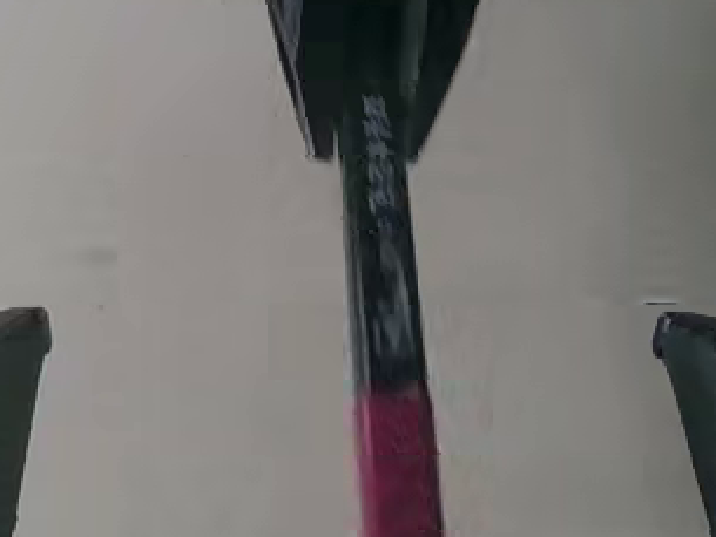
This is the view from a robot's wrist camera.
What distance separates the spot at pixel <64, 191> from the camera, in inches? 8.7 in
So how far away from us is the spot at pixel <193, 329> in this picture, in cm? 19.0 cm
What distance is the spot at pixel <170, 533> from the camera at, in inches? 6.4 in
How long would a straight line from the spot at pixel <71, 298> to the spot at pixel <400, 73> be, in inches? 4.0 in
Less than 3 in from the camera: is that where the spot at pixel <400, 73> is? No
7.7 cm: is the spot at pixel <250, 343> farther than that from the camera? Yes
